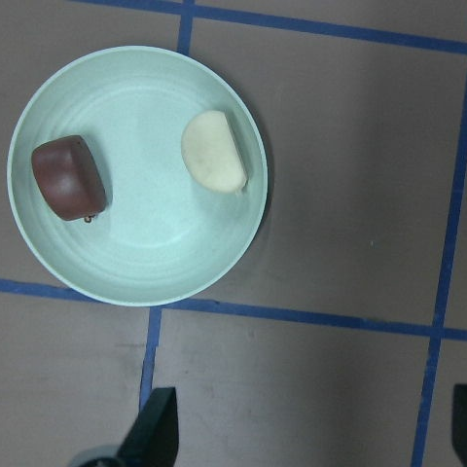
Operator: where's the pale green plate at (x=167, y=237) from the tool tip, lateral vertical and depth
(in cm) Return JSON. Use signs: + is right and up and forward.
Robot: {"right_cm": -10.3, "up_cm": 3.2, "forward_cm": 21.7}
